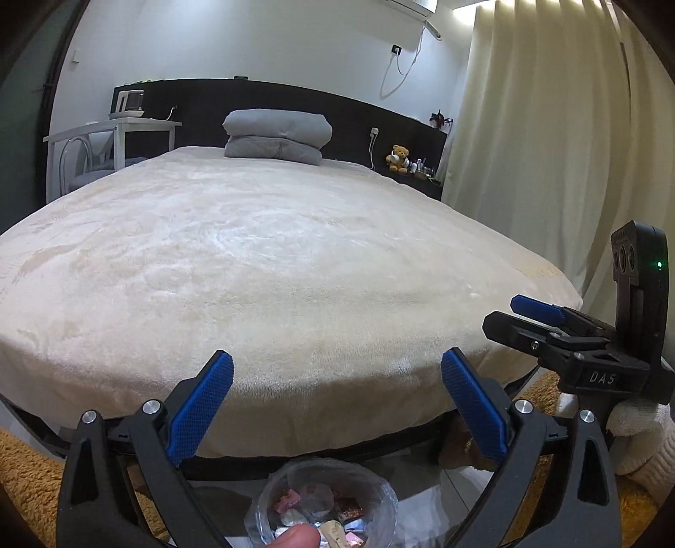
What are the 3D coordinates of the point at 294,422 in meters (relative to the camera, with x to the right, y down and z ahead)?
(-0.044, 0.139, 0.228)

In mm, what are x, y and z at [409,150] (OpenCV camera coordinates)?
(668, -1230, 2166)

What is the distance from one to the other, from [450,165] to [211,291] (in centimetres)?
229.9

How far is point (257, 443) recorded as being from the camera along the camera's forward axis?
23.0cm

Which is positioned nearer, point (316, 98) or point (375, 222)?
point (375, 222)

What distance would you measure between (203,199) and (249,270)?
0.962 feet

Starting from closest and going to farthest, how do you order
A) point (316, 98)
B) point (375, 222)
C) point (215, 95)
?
point (375, 222) → point (215, 95) → point (316, 98)

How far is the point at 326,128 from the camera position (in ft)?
4.838

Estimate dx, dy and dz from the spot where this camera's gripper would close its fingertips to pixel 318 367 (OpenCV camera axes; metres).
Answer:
(-0.018, 0.042, 0.092)

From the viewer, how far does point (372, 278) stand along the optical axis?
0.321 meters

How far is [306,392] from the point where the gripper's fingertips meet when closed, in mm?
110

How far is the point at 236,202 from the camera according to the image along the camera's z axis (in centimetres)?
47.6

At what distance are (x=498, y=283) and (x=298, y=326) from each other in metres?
0.381

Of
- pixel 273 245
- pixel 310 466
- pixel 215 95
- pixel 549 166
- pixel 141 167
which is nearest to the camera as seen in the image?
pixel 273 245

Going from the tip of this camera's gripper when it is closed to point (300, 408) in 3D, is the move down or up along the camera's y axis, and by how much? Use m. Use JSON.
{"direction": "down", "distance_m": 0.083}

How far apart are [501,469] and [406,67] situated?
271.4 centimetres

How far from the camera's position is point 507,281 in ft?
1.425

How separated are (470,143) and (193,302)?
7.484 feet

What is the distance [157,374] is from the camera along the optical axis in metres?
0.165

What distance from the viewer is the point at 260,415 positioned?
0.683ft

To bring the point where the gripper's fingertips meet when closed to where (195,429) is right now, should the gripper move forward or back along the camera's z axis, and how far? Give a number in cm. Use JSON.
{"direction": "back", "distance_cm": 5.9}

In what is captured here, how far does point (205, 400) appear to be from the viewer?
0.273 ft

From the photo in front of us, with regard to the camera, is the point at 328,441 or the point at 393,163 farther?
the point at 393,163

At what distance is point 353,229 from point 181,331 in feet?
1.147

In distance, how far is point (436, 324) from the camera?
0.293 metres

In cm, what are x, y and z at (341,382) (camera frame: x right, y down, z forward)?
(0.3, 9.2, 22.7)
